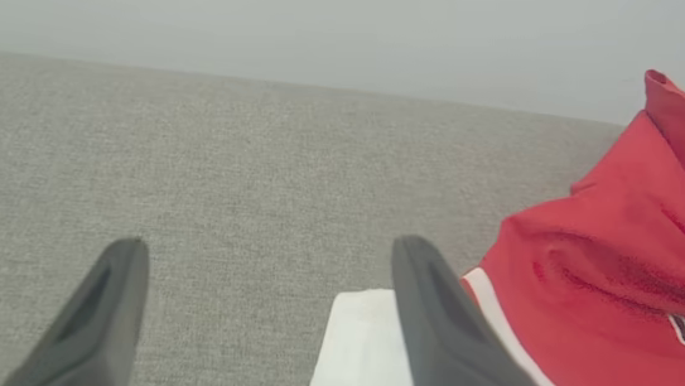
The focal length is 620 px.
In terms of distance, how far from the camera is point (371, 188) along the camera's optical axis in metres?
0.329

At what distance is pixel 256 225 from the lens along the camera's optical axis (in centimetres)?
28.5

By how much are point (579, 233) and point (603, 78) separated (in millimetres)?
440

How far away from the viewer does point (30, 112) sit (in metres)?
0.342

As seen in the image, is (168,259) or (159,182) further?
(159,182)

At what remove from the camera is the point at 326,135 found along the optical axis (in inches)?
14.81

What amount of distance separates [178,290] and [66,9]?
16.57 inches

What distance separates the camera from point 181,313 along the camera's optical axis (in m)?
0.232

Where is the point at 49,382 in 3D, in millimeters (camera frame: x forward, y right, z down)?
(71, -35, 23)

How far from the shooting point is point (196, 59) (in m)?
0.591

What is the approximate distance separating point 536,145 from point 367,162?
13.0cm

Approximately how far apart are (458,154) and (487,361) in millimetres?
312

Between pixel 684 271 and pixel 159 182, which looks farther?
pixel 159 182

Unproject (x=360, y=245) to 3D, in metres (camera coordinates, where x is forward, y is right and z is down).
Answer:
(0.285, 0.007, 0.024)

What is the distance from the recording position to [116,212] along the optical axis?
0.896ft

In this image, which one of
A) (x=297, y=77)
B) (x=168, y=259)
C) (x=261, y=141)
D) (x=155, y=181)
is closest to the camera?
(x=168, y=259)

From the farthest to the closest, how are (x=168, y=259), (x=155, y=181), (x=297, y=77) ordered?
(x=297, y=77) → (x=155, y=181) → (x=168, y=259)

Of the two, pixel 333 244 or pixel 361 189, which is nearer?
pixel 333 244

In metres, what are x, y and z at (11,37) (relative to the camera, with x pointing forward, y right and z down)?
(0.561, -0.313, -0.148)

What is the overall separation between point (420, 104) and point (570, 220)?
0.214 m

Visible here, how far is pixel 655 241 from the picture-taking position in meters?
0.262

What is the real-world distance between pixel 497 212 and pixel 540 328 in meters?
0.093

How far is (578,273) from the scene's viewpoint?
0.891 feet
